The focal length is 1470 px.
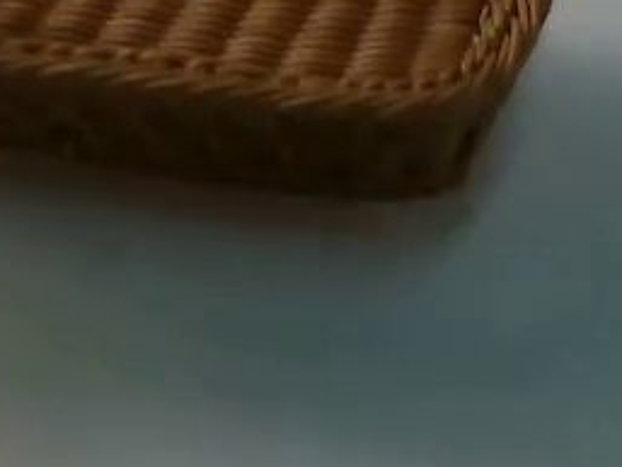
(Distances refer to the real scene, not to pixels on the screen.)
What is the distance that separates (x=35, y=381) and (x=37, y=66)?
0.105 m

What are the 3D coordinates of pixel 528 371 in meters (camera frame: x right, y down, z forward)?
(0.073, 0.046, 0.489)

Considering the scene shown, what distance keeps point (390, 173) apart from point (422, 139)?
23 millimetres

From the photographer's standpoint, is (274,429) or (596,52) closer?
(274,429)

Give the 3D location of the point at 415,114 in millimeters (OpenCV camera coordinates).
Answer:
(31, -36, 445)

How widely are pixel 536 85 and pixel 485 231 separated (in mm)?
86

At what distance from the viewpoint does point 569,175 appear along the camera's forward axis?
0.555 m

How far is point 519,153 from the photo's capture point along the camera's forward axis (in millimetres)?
566

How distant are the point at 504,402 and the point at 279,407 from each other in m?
0.074

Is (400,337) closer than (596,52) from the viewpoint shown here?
Yes

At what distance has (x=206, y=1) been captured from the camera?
58.8 cm

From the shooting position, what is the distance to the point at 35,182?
572 millimetres

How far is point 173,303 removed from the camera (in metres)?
0.524

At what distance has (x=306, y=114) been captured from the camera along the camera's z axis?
1.484 feet

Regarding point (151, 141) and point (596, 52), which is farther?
point (596, 52)

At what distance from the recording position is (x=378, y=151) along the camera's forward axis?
18.34 inches

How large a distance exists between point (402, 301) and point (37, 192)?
0.485 ft

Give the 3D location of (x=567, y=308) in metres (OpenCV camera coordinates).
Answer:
(0.089, 0.026, 0.508)

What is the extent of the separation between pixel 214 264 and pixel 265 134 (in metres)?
0.077

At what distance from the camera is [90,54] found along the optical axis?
47.5 centimetres

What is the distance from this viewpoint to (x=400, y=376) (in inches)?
19.37
